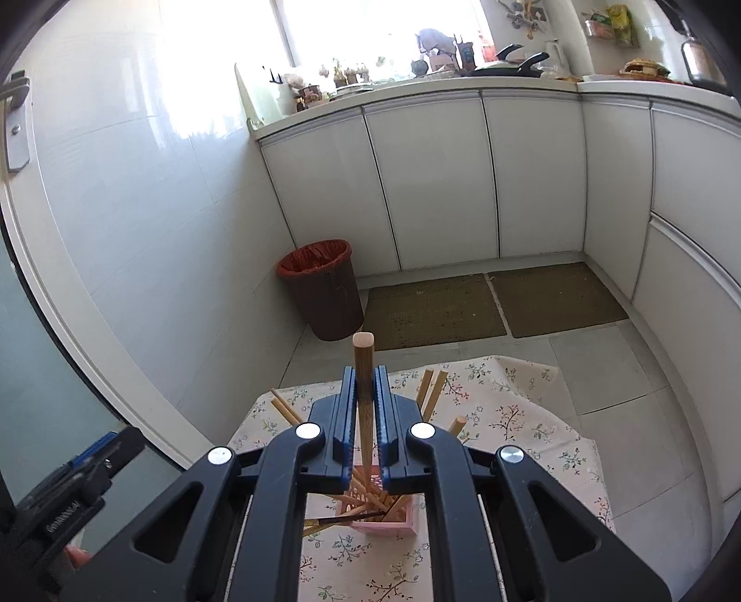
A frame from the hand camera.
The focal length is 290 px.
Hooking the cloth at [500, 393] and towing it leftward across the picture would take it which way, away from the centre or toward the centre? Answer: toward the centre
If only the right half of the picture were kept, would the part of the cloth at [500, 393] be cropped out? Answer: no
